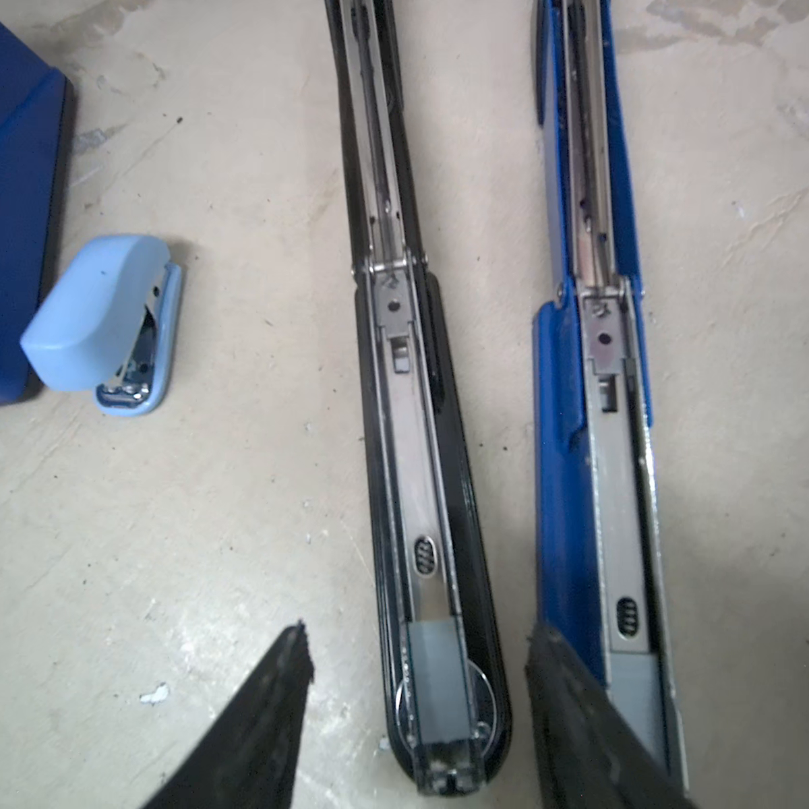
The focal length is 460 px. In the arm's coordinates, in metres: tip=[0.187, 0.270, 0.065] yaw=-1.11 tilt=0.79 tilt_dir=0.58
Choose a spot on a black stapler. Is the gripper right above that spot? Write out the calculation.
Black stapler: pixel (431, 490)
Going straight down, the gripper lands at: (424, 640)
Gap right in the picture ≈ 0.002 m
Gap up in the picture ≈ 0.036 m
Picture right, in the arm's axes = (cos(yaw), sin(yaw)) = (cos(-1.11), sin(-1.11)) = (0.445, -0.896)
Picture up, in the arm's axes = (-sin(yaw), cos(yaw)) = (0.896, 0.445)
Move = gap right × picture right + gap up × picture up = 0.002 × (0.445, -0.896) + 0.036 × (0.896, 0.445) = (0.033, 0.014) m
Goal = tip + move = (0.187, 0.270) + (0.033, 0.014) = (0.220, 0.284) m
Length of the move = √(0.033² + 0.014²) = 0.036 m
Lined up (within 0.02 m)? 0.036 ≥ 0.02, so no
